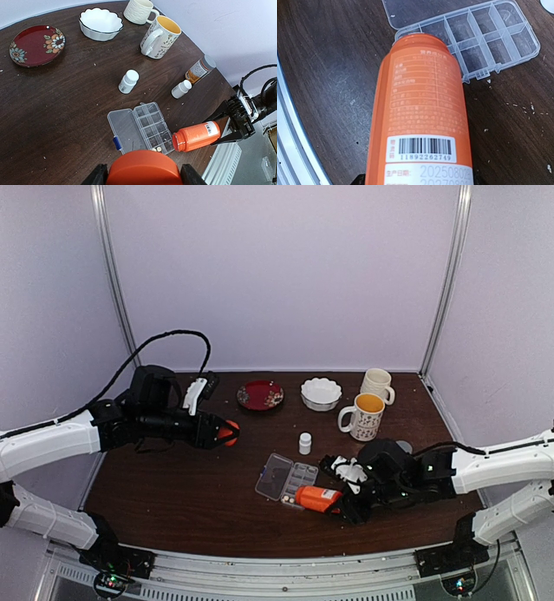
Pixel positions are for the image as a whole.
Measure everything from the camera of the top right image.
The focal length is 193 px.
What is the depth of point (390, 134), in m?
0.076
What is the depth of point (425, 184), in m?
0.062
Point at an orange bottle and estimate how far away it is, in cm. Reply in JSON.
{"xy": [421, 127], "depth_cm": 7.4}
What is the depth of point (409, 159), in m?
0.067
